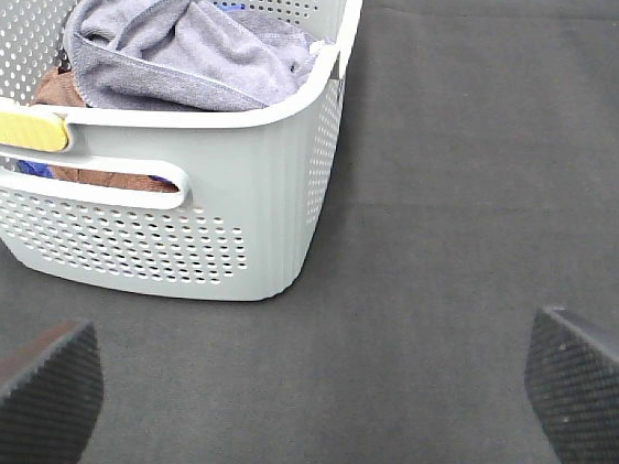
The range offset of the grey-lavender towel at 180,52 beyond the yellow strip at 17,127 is 252 mm.
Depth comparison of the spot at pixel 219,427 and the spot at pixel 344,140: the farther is the spot at pixel 344,140.
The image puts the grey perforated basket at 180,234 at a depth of 330 mm.
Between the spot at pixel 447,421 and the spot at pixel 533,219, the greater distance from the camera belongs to the spot at pixel 533,219.
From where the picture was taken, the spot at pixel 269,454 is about 348 mm away.
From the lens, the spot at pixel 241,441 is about 352 mm away.
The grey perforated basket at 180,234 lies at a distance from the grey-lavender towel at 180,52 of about 250 mm.
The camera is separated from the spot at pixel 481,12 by 672 mm.
